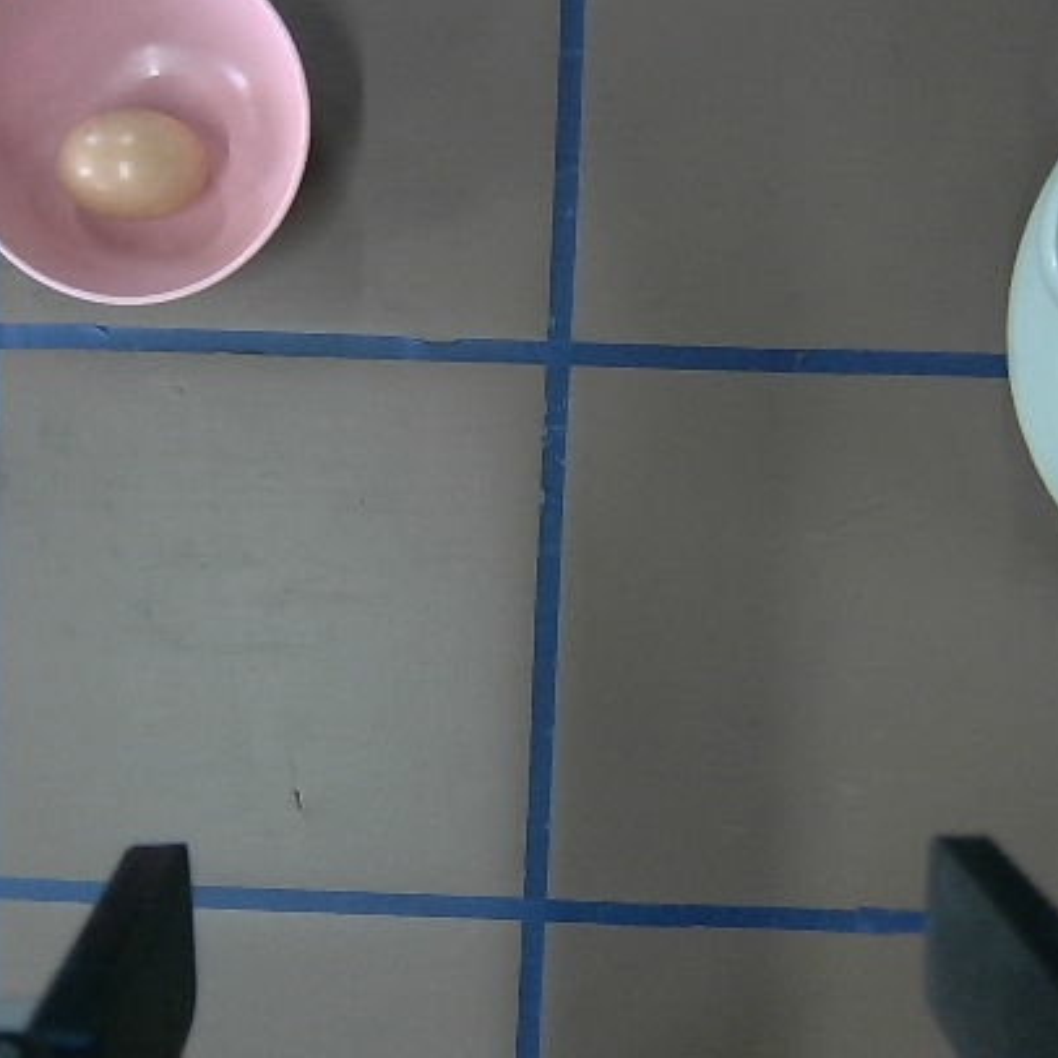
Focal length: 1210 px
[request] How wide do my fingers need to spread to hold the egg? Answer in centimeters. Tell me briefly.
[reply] The egg is roughly 5.7cm across.
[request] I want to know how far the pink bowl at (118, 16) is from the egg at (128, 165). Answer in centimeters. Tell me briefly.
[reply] The pink bowl at (118, 16) and the egg at (128, 165) sit about 6.0cm from each other.
